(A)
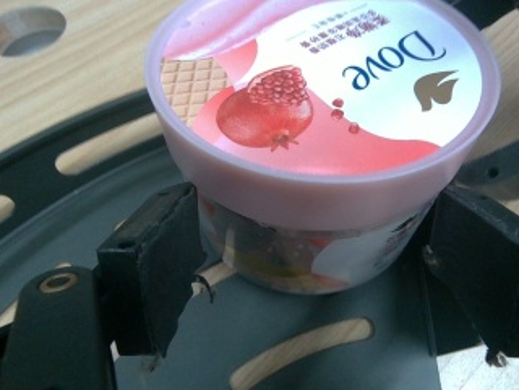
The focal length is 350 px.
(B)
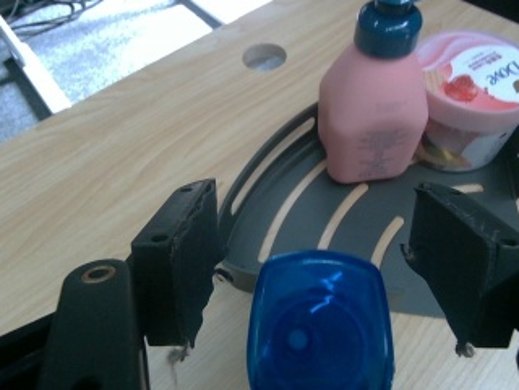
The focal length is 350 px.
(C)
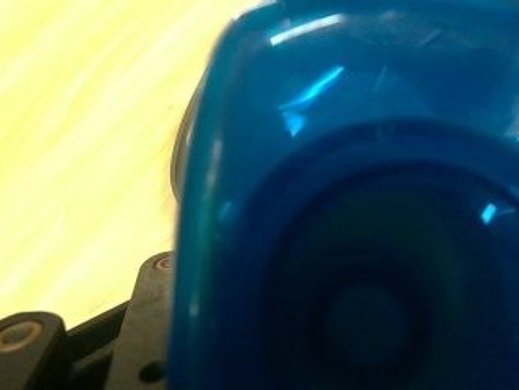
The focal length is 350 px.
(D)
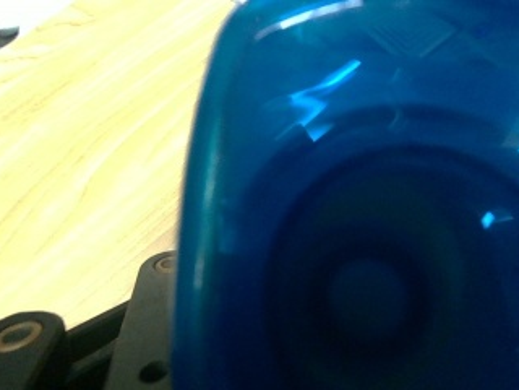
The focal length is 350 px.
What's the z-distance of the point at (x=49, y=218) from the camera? 21.8 centimetres
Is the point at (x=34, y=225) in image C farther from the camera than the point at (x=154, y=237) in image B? Yes
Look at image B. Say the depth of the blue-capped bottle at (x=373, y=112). 22.2 centimetres
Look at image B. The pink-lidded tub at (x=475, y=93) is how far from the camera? 24.0 centimetres
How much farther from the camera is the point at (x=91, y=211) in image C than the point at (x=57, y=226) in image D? 3.8 centimetres
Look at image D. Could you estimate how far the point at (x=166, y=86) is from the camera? 24.0 centimetres
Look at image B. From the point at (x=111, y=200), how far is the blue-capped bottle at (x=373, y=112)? 22.4 centimetres
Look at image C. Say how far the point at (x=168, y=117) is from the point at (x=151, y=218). 7.6 centimetres
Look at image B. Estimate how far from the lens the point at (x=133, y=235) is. 28.7 centimetres
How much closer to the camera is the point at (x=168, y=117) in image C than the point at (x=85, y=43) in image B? 125.5 centimetres
